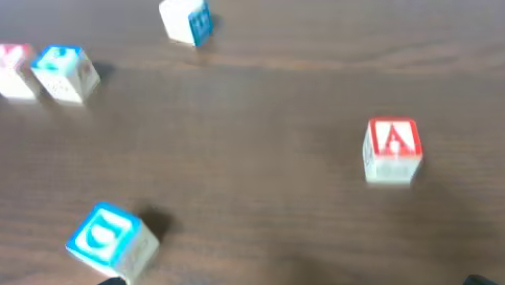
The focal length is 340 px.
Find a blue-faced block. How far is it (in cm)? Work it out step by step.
Position in the image: (110, 242)
Edge pixels: (83, 221), (146, 263)
Size in pixels = sqrt((146 - 83)^2 + (263 - 221)^2) = 76 px
Physical size: about 4.1 cm
Depth = focal length * physical size / size in pixels = 340 * 4.1 / 76 = 18.3 cm
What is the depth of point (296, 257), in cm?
20.2
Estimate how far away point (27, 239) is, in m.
0.211
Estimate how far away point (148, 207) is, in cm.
22.1
